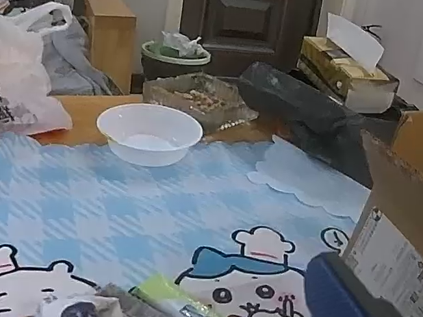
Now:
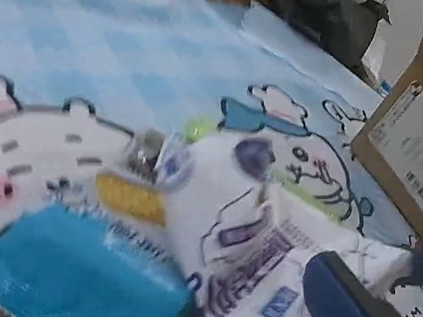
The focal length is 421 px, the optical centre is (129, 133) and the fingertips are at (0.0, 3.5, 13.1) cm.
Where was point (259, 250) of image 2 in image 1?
out of view
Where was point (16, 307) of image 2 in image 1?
out of view
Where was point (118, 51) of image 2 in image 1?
[113, 217]
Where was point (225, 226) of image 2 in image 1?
out of view
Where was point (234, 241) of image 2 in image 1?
out of view
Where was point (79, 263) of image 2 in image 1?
out of view
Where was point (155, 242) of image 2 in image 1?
out of view
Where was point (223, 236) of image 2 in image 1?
out of view
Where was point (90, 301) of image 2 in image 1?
out of view
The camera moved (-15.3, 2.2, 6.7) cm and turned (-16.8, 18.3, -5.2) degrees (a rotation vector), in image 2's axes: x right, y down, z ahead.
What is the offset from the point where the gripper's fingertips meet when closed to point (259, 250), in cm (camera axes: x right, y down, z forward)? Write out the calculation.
Match in image 1: out of view, so can't triangulate
Estimated depth ~ 14.6 cm
Right of the camera ~ 4.8 cm
Down from the camera ~ 4.3 cm
From the fingertips = (right, down, depth) - fingertips = (4.8, 4.3, 14.6) - (0.0, 3.5, 13.1) = (4.8, 0.8, 1.5) cm
Is that point where the fingertips would close? maybe
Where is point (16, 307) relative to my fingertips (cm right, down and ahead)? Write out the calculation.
Match in image 1: out of view, so can't triangulate
Estimated depth ~ 13.1 cm
Right of the camera ~ -3.8 cm
Down from the camera ~ 5.9 cm
From the fingertips = (right, down, depth) - fingertips = (-3.8, 5.9, 13.1) - (0.0, 3.5, 13.1) = (-3.8, 2.4, 0.0) cm
Is that point where the fingertips would close? no
